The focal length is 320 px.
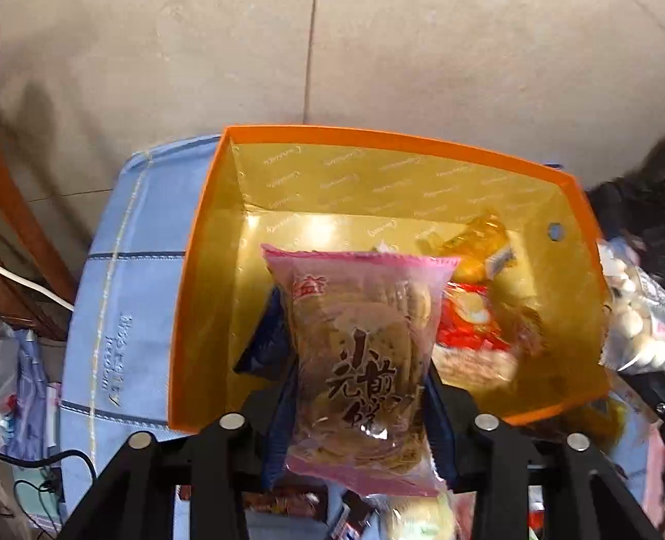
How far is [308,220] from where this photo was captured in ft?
1.024

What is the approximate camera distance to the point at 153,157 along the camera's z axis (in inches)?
13.18

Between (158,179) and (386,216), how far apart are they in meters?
0.267

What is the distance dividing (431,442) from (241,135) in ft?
0.766

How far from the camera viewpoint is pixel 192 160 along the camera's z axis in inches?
13.26

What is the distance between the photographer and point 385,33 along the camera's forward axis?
0.225m

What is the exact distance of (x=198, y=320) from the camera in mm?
184

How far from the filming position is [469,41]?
0.218 m

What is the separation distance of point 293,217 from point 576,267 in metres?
0.288

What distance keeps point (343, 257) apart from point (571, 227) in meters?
0.279

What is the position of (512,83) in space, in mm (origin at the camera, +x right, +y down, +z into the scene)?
(184, -201, 250)

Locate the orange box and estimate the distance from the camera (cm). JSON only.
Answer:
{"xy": [185, 305], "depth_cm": 16.2}

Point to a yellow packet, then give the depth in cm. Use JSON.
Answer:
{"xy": [480, 249], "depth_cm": 27.2}

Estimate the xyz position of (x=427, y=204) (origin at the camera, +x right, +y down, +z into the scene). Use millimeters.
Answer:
(93, -66, 299)

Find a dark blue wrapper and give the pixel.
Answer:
[264,341]

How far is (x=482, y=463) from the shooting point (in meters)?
0.058

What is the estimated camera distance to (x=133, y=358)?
241 mm

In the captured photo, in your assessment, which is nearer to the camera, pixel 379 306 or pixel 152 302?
pixel 379 306

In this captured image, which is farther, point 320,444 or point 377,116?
point 377,116

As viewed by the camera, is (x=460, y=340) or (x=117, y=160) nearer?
(x=460, y=340)
